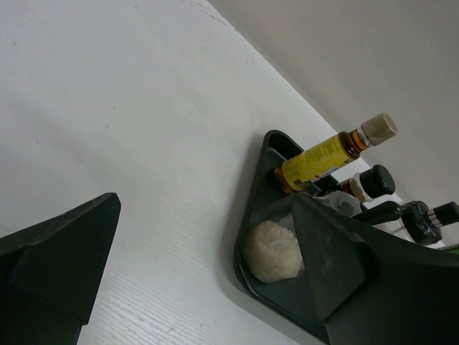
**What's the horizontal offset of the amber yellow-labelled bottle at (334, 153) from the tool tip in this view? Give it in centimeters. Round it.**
Right 14 cm

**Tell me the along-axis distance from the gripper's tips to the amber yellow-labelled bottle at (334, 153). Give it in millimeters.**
145 mm

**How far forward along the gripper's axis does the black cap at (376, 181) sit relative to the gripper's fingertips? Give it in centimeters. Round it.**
13 cm

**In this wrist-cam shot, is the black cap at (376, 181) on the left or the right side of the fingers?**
Right

